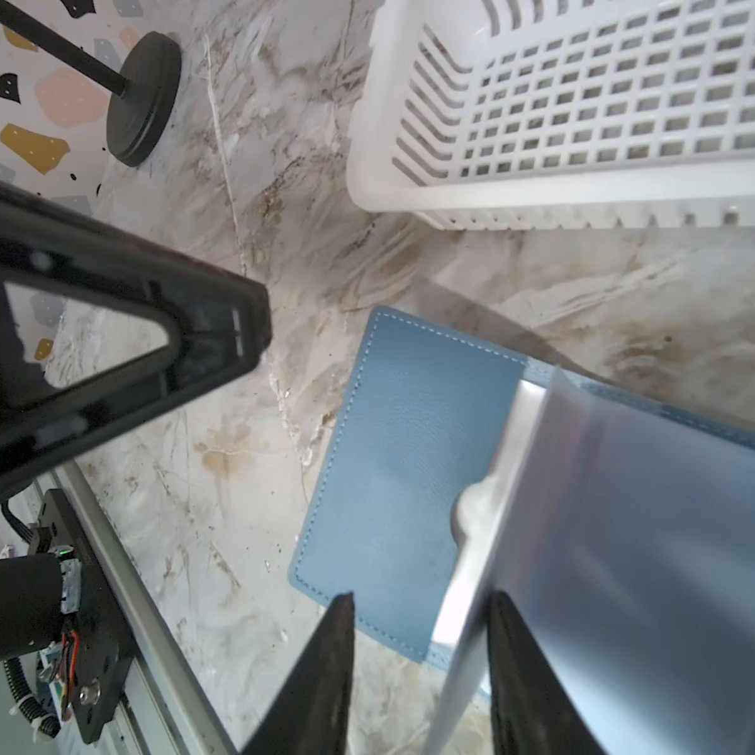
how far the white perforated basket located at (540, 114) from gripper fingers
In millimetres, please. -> 163
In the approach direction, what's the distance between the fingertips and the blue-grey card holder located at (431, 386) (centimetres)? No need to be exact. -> 7
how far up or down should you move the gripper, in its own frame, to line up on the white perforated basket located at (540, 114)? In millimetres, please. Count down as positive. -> -98
